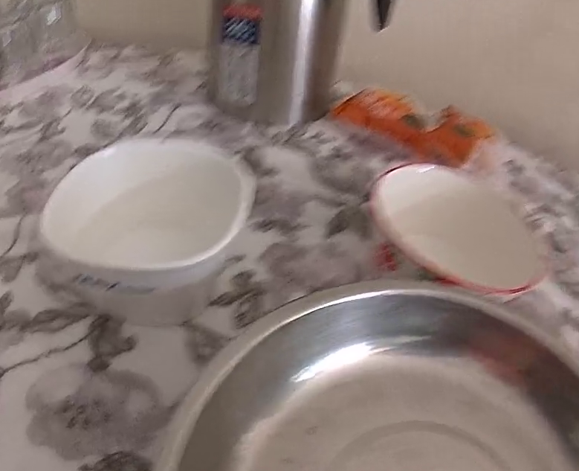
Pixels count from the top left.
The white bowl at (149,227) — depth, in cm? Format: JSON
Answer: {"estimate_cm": 30.8}
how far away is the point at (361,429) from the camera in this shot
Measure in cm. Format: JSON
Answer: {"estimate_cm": 19.0}
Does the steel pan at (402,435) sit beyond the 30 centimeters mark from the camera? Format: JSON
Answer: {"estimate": false}
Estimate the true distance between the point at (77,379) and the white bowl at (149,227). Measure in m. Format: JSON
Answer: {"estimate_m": 0.122}
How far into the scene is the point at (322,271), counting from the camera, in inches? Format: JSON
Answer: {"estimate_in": 11.8}
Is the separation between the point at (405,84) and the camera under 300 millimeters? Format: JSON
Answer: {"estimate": false}
